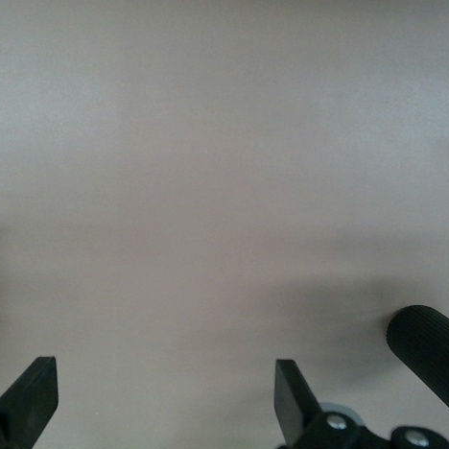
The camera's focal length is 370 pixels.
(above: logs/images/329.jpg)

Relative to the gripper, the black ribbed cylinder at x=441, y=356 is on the right.
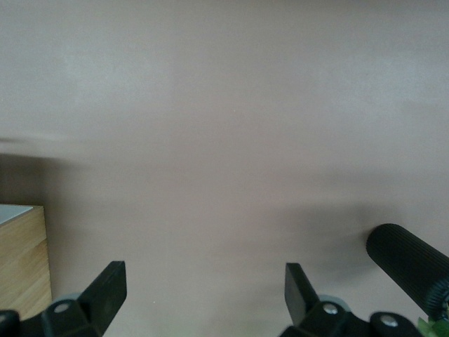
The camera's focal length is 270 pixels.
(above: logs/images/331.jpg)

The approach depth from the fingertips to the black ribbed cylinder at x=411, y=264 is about 27cm.
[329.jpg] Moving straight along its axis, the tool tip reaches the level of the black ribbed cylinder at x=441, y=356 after 28cm.
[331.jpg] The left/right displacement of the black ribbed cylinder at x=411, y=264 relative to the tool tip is 32cm to the right.
